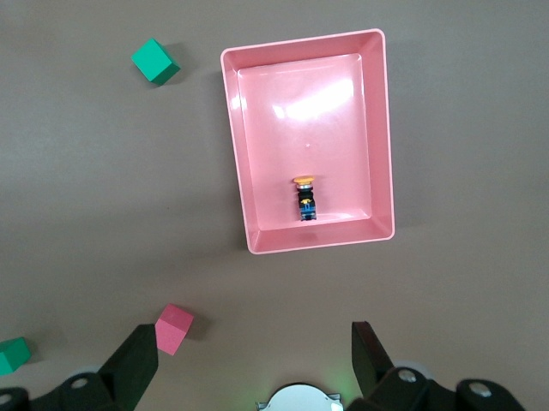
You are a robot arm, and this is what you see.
* **closest to lens, the spot at pixel column 33, row 296 or the spot at pixel column 187, row 14:** spot at pixel column 187, row 14
* **the spot at pixel column 310, row 153 z distance from camera (cm):** 60.9
* **real distance the spot at pixel column 479, row 204 to the spot at pixel column 169, row 337 (cm):** 64.2
* **camera range to the spot at pixel column 54, row 42 (cm):** 56.9
* **depth at the spot at pixel column 169, row 337 (cm):** 63.1
